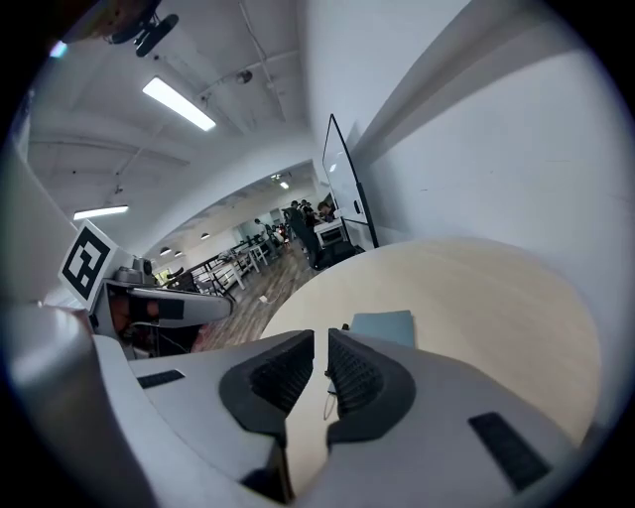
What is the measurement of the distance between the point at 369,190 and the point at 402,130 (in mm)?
913

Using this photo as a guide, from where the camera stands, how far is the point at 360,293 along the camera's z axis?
51.6 cm

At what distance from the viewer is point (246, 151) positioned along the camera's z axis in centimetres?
268.4

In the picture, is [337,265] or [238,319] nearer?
[337,265]

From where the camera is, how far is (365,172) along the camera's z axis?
59.16 inches

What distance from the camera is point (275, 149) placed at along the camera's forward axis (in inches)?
106.89

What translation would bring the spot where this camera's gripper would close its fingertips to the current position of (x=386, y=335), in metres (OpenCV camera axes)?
(0.159, 0.128, 0.201)

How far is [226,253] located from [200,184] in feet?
5.939

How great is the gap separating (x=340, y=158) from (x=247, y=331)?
2.351 meters

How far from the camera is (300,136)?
267.4 cm

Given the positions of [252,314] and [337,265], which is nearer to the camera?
[337,265]

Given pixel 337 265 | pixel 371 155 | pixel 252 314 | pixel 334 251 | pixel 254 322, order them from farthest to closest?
pixel 252 314, pixel 254 322, pixel 334 251, pixel 371 155, pixel 337 265

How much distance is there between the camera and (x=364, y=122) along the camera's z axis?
0.812 metres

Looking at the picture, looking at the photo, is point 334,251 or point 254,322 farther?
point 254,322

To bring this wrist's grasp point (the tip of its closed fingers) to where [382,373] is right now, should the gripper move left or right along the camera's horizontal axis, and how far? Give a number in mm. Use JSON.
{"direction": "right", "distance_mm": 35}

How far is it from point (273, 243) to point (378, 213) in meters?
4.180

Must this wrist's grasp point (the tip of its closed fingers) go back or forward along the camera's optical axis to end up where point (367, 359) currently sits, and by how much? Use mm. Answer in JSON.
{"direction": "back", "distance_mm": 39}

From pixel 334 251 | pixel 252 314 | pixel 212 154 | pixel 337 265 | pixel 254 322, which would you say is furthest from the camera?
pixel 212 154

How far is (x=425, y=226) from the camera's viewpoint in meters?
0.906

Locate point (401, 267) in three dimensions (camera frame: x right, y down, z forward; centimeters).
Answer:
(32.6, 4.1, 56.4)

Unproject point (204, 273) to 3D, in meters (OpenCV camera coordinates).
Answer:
(-2.990, 0.421, 3.341)

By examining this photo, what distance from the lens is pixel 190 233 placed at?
4361mm

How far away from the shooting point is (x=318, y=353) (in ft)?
1.114

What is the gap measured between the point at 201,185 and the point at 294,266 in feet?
9.985

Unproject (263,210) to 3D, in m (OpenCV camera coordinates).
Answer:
(-1.921, -1.567, 4.798)

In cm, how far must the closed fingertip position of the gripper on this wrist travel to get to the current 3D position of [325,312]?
40.9

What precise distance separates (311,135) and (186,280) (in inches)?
150.72
